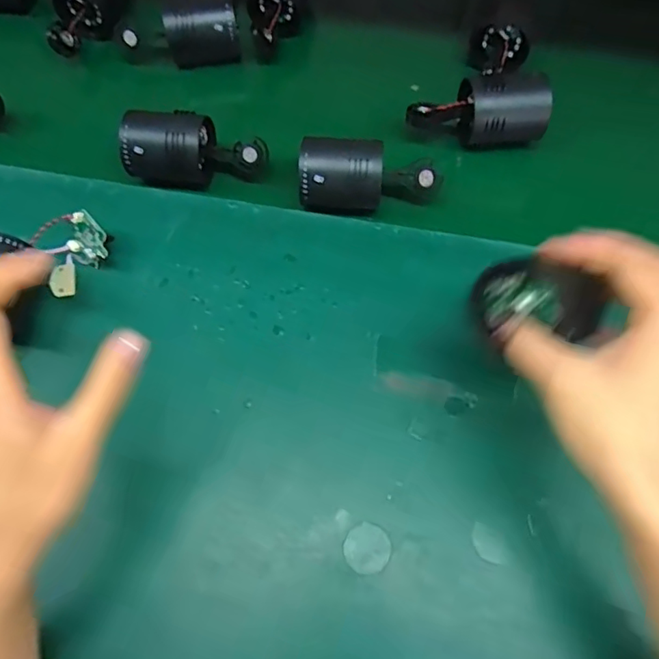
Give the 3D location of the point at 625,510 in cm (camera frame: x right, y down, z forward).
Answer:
(12.9, 7.9, 23.7)

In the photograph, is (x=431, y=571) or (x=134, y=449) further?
(x=134, y=449)

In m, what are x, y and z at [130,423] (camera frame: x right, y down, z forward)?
(-0.139, 0.066, 0.382)

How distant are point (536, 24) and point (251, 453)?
819mm

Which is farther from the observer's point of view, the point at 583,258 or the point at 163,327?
the point at 163,327

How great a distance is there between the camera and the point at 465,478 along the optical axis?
0.362m

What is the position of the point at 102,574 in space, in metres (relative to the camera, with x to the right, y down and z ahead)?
(-0.145, 0.157, 0.350)

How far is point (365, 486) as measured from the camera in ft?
1.177

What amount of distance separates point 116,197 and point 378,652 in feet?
1.298

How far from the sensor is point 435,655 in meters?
0.320

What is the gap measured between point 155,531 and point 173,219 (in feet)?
0.801

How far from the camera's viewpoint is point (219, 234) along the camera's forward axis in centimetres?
44.8

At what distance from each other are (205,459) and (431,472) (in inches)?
6.05

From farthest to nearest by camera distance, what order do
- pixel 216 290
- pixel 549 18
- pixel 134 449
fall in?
1. pixel 549 18
2. pixel 216 290
3. pixel 134 449

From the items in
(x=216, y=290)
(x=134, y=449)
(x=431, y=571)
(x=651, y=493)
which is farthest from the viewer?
(x=216, y=290)

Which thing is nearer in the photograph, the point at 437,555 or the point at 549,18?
the point at 437,555

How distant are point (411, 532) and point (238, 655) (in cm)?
12.7

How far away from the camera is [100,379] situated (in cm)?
26.1

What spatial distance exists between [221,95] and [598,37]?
0.630 metres

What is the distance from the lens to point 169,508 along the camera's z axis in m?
0.364

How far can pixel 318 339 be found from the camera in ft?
1.338

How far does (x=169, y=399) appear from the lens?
0.387 meters

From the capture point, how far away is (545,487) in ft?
1.185
